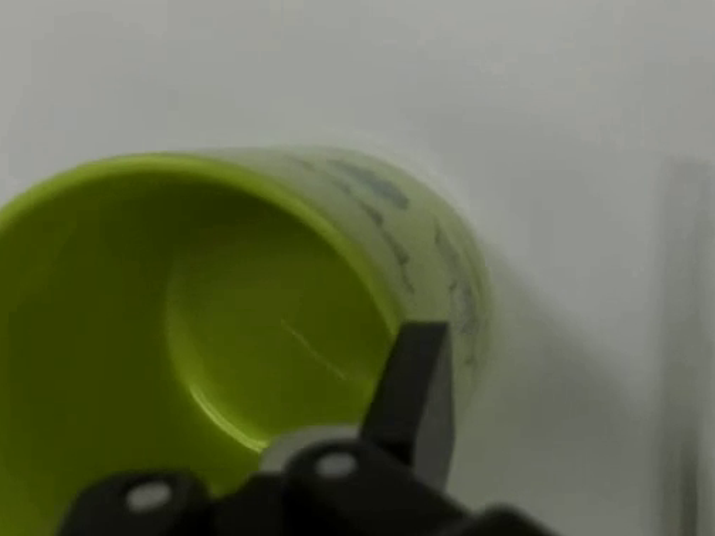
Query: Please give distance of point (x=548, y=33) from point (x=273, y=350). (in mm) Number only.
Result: 100
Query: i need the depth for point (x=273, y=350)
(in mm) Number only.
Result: 256
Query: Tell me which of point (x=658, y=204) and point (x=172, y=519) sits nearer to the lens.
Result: point (x=172, y=519)
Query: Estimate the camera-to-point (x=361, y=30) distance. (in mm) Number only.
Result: 252
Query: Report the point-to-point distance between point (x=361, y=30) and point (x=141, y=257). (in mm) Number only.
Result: 73
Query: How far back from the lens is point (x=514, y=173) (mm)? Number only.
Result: 248
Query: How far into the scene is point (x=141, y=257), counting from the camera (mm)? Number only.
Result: 243
